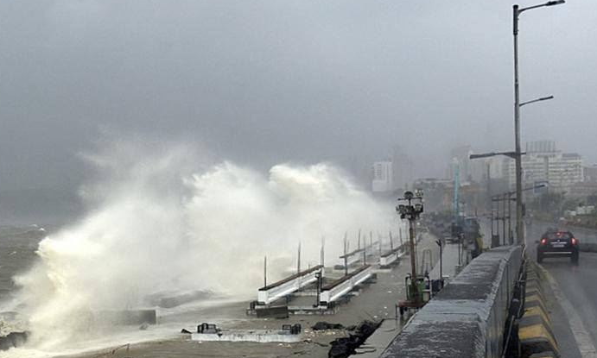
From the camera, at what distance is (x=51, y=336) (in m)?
26.0

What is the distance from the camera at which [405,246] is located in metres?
72.4

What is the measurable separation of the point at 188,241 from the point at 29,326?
2887cm

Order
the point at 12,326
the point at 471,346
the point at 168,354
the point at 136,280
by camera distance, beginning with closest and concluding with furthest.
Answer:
the point at 471,346, the point at 168,354, the point at 12,326, the point at 136,280

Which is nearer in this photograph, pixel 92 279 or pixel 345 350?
pixel 345 350

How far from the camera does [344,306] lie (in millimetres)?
30765

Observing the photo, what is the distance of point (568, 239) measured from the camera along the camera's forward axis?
25.2 m

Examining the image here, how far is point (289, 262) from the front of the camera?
187 feet

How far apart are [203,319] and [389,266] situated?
24.2 m

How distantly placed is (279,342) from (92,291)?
1591cm

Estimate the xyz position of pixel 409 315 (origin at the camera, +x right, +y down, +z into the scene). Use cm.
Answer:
(232, 286, 1546)

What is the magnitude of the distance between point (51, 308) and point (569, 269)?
21.4 m

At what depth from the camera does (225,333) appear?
22.9 metres

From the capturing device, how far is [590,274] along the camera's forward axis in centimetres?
1878

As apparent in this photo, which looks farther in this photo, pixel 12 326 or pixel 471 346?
pixel 12 326

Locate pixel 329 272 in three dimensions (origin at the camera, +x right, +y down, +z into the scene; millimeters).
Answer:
(2117, 6312, 50069)

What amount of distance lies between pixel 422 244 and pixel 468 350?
249 feet

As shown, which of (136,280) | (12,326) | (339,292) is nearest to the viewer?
(12,326)

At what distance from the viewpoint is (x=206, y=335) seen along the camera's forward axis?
75.7 feet

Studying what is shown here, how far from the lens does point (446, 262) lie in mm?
35867

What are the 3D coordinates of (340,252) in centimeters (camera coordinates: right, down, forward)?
(427, 737, 7416)

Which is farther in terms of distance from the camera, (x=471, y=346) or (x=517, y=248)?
(x=517, y=248)

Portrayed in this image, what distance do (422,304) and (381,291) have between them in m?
21.3
